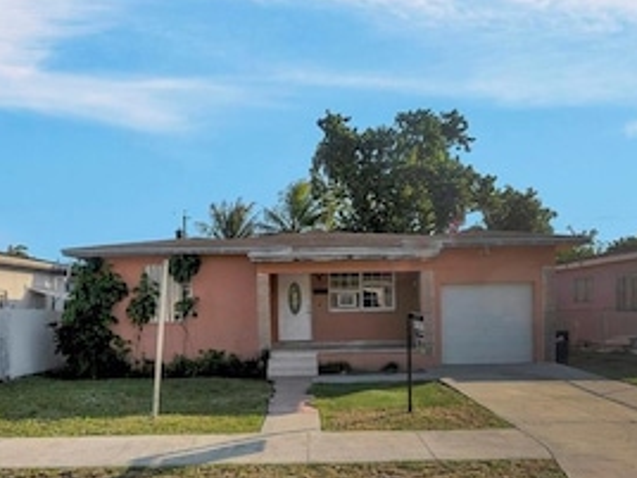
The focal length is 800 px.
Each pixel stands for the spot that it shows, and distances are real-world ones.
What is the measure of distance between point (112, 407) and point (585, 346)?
61.8 ft

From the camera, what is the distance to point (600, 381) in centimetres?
1568

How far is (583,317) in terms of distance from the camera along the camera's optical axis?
2795 cm

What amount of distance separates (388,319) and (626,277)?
28.2 ft

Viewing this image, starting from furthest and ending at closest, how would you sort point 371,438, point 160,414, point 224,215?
point 224,215, point 160,414, point 371,438

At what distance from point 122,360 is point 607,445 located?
1246 centimetres

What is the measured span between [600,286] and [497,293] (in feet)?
28.5

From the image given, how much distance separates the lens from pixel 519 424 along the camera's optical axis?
10.4 metres

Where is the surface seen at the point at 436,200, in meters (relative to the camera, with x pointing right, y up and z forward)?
(5.95, 1.82, 41.12)

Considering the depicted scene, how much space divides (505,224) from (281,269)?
26441mm

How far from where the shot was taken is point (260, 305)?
1898 centimetres

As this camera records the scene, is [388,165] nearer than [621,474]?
No

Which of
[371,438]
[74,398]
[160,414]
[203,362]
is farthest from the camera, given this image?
[203,362]

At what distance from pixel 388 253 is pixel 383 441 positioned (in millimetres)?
9277

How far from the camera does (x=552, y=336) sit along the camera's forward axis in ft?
66.5

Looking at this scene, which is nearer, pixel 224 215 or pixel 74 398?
pixel 74 398

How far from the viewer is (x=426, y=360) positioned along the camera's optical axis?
63.6ft

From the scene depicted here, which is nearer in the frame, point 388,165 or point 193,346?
point 193,346

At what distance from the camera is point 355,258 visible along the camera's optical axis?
18835 mm

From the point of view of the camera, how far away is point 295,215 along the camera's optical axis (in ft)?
119

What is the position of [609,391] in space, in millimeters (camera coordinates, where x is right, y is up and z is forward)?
(5119, -2701, 14034)

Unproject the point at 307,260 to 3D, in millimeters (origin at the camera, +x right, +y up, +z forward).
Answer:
(-255, -541, 18838)

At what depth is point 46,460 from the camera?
335 inches
